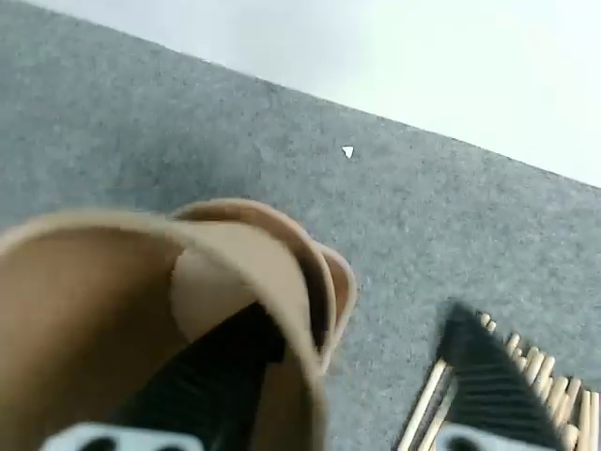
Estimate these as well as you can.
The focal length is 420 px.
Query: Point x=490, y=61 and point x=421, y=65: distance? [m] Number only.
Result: 0.048
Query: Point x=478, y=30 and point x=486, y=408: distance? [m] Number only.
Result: 0.259
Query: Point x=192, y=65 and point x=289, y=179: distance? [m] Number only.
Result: 0.155
